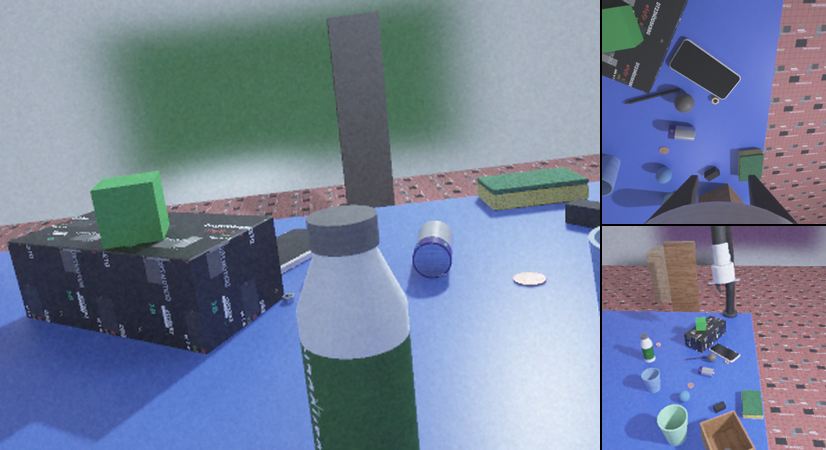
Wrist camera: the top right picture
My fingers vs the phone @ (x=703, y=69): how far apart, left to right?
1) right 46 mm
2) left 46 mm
2)
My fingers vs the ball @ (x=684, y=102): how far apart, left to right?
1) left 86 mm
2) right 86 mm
1)
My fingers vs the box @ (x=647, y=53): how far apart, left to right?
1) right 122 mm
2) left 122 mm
2)
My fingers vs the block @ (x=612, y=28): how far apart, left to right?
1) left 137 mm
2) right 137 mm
1)
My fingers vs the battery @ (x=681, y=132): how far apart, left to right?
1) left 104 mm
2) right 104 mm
1)
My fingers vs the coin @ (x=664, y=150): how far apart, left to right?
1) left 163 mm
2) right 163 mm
1)
